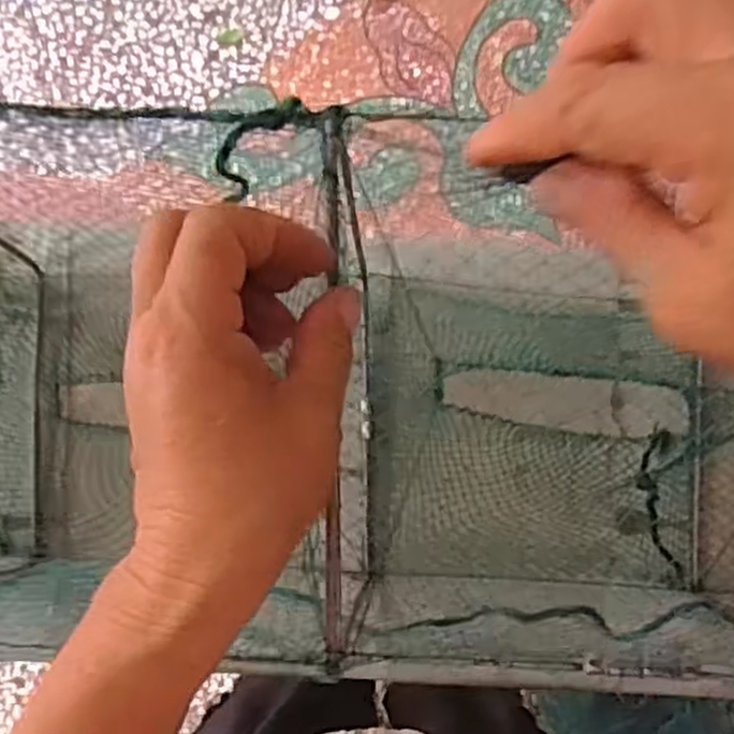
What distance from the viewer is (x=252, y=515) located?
0.741ft

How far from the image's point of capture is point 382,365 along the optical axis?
21.73 inches

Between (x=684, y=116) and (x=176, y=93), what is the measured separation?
1260 millimetres

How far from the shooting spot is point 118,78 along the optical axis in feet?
4.348

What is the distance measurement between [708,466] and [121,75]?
43.92 inches

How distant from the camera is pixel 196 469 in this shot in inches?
8.79

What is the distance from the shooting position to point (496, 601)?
1.742 feet

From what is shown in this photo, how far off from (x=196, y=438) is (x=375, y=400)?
1.078 ft

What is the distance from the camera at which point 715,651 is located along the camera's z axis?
0.421m

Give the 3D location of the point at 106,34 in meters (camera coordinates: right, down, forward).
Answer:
(-0.398, -0.498, 1.344)

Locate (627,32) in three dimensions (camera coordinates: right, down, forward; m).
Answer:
(0.063, -0.078, 0.206)

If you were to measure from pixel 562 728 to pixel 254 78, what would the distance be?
1082 mm

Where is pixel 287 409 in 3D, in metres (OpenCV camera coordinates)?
(-0.023, 0.014, 0.237)

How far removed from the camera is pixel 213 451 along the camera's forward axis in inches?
8.78

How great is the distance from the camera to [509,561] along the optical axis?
1.753 feet

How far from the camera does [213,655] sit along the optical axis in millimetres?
230
